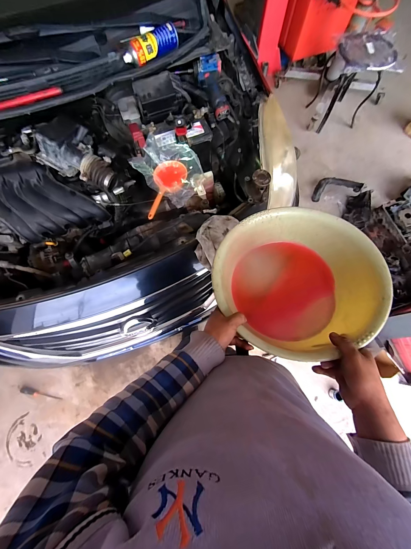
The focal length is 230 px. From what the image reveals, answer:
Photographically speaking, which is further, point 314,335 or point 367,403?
point 314,335

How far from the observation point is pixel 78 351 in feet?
2.734

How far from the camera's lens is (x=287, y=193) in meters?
0.878

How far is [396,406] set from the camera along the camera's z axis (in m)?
1.383

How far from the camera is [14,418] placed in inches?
51.17

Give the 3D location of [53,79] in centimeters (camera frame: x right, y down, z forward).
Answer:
(-47.8, -61.4, 73.1)

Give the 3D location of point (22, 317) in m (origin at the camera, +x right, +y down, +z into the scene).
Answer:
(-0.872, 0.202, 1.102)

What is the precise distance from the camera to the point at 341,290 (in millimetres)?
604

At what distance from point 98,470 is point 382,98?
275.7cm

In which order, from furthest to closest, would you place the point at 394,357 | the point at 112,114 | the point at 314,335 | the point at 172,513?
the point at 394,357
the point at 112,114
the point at 314,335
the point at 172,513

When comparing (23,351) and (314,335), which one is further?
(23,351)

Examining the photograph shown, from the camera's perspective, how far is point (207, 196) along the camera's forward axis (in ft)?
3.037

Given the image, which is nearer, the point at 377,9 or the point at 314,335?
the point at 314,335

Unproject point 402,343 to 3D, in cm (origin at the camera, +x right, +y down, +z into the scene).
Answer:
(112.6, 39.3, 132.4)

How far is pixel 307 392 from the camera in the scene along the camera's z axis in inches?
52.97

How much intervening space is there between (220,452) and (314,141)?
7.291 ft

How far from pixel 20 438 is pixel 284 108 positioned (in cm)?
286.7

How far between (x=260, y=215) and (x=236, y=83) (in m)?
0.634

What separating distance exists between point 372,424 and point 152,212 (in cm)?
70.4

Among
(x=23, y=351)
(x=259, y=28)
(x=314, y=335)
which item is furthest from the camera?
(x=259, y=28)

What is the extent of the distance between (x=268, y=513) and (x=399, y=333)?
1.369 meters

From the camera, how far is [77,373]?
53.02 inches

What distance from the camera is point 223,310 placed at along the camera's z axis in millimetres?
486
